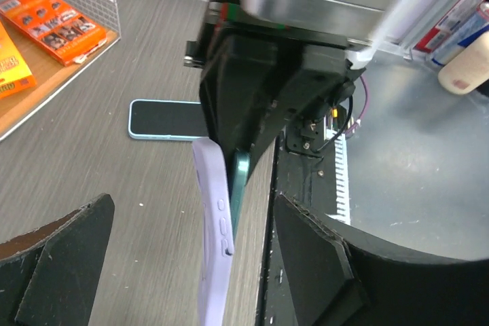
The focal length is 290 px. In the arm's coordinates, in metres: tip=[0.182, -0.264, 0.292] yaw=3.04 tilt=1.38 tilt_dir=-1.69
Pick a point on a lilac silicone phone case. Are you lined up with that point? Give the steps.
Lilac silicone phone case: at (208, 156)
Spot straight below the gripper: (171, 279)
Offset right in the image: about 0.008 m
Offset up in the image: about 0.034 m
Image right, in the arm's axes = (cos(yaw), sin(yaw)) = (cos(3.04), sin(3.04)) = (-0.995, 0.101)
Image up, in the arm's axes = (-sin(yaw), cos(yaw)) = (-0.101, -0.995)
Move = offset right * image right + offset up * image up = 0.008 * (-0.995, 0.101) + 0.034 * (-0.101, -0.995) = (-0.011, -0.033) m
Goal = tip + move = (0.182, -0.264) + (-0.011, -0.033) = (0.171, -0.297) m
Distance to move = sqrt((-0.011)^2 + (-0.033)^2) = 0.035 m
Lined up (within 0.02 m)? 0.035 >= 0.02, so no
